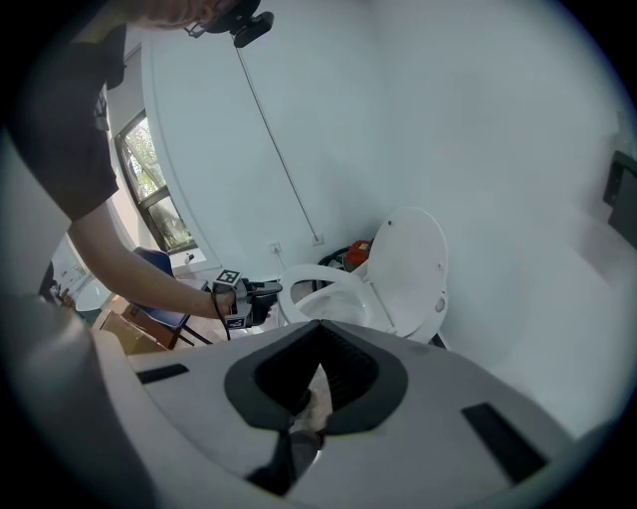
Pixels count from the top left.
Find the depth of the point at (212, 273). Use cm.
123.8 cm
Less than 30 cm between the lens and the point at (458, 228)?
no
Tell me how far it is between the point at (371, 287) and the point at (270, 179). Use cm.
87.0 cm
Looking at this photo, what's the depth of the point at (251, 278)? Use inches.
50.6 in
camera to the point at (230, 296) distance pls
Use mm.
354 mm
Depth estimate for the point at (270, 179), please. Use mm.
889 mm
